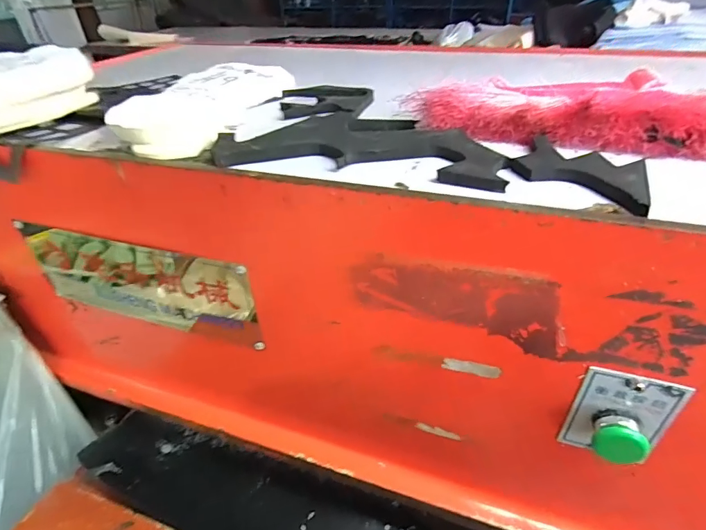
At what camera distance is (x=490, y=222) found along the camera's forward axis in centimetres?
24.3

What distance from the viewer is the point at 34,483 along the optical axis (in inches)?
20.67

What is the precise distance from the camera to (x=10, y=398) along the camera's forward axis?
0.51m

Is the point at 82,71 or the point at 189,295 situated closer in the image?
the point at 189,295

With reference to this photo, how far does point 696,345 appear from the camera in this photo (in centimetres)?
24.3

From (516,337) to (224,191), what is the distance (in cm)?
23.5

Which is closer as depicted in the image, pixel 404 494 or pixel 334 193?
pixel 334 193

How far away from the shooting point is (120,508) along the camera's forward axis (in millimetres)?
502

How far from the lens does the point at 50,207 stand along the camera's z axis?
1.236 ft

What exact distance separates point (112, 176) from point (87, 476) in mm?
417

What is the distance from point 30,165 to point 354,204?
0.962 ft

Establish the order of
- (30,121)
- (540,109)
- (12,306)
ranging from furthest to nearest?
(12,306)
(30,121)
(540,109)

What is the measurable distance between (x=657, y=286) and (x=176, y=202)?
33.5 centimetres

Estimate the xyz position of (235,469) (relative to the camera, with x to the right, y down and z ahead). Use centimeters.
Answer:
(-15.9, 27.6, 55.0)

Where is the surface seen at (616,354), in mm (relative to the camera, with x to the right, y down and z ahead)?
(172, 58, 267)

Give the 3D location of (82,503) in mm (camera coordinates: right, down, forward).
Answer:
(-338, 298, 509)

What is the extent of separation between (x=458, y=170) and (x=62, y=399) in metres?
0.61

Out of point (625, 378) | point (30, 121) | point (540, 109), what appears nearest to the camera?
point (625, 378)

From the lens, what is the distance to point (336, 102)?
42.0cm

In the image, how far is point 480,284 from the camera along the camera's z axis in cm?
27.3

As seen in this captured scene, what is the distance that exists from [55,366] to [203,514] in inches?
11.37

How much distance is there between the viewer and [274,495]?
52.2 cm

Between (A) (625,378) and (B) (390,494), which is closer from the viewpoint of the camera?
(A) (625,378)
